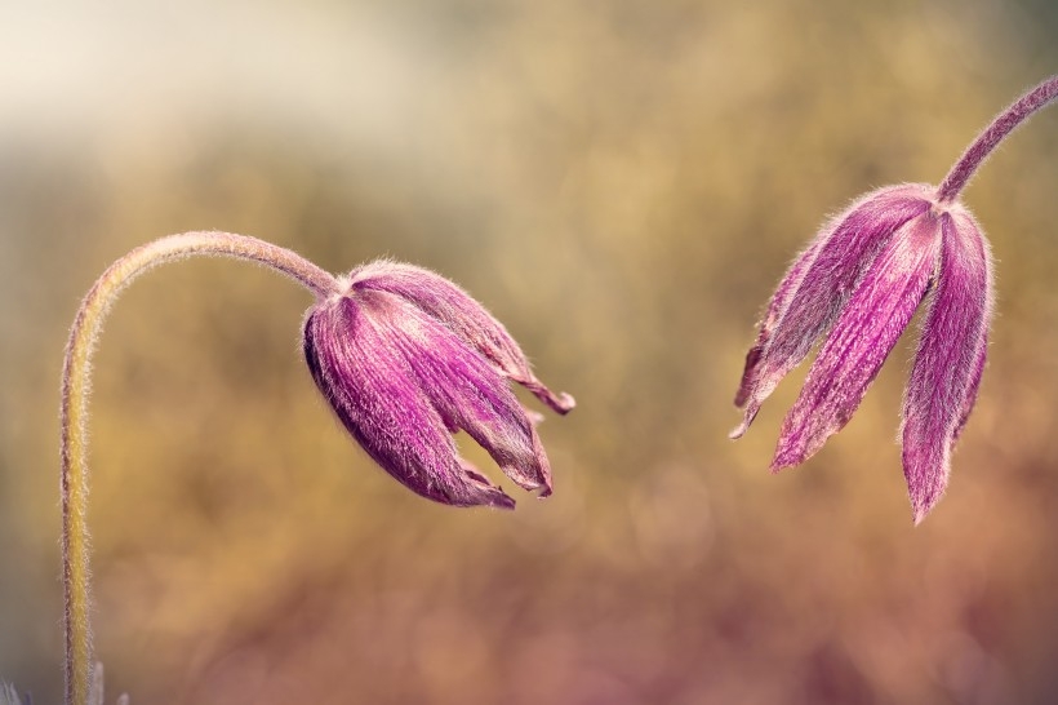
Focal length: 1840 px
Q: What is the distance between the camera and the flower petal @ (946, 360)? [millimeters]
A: 174
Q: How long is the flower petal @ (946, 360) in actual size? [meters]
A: 0.029
